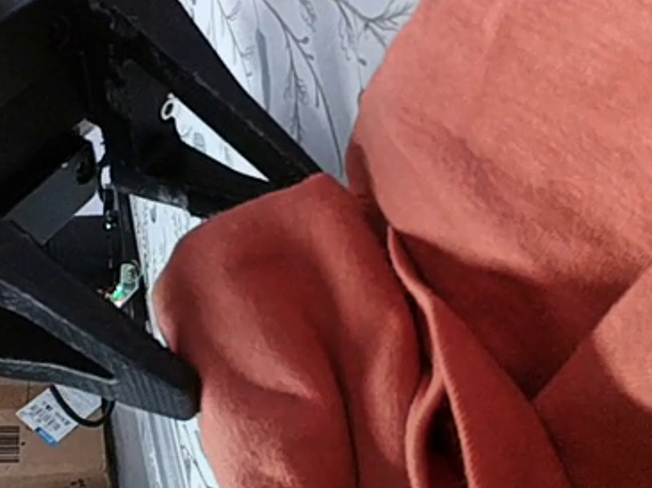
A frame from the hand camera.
- depth of the underwear at (585, 178) (centimeters): 6
- the spot at pixel (207, 312) depth from viewpoint (centimeters): 10
- farther from camera (the spot at pixel (540, 145) vs the spot at pixel (13, 294)): spot at pixel (13, 294)
- the spot at pixel (387, 389) → the spot at pixel (540, 145) length (centimeters): 4
- the spot at pixel (122, 476) distance from viewpoint (centimeters): 66
- which nearer the spot at pixel (139, 474) vs the spot at pixel (387, 389): spot at pixel (387, 389)
- lens-to-spot at pixel (9, 191) distance (centimeters): 14
- d(the spot at pixel (9, 191), the underwear at (585, 178)) (centimeters): 14
